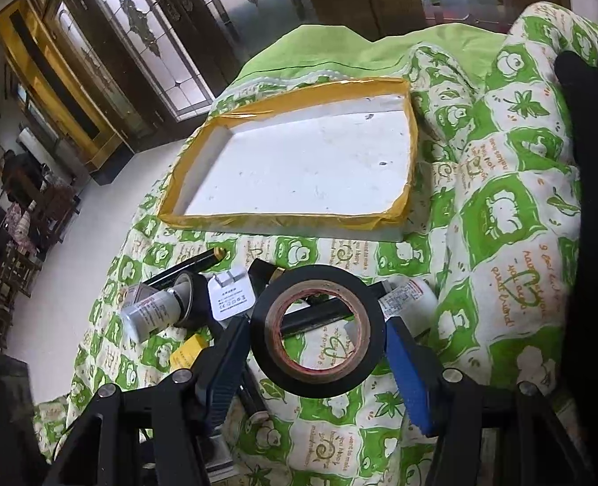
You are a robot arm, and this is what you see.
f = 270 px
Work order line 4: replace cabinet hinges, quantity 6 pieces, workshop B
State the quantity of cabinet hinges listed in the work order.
The work order lists 6 pieces.
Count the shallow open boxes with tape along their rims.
Just one
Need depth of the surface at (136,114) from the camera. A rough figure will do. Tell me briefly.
Looks like 1844 millimetres.
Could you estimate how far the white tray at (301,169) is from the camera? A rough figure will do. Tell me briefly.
It's about 301 millimetres away.
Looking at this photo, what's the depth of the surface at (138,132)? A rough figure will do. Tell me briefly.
The surface at (138,132) sits about 2068 millimetres away.
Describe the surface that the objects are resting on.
They are on a green and white patterned cloth printed with small pictures and orange lettering.
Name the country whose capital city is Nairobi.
Kenya
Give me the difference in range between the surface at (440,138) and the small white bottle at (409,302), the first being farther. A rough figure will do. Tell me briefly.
The surface at (440,138) is farther by 84 millimetres.
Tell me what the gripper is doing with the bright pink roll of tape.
The roll of tape at the gripper is black, not bright pink, and it's between the gripper's fingers.
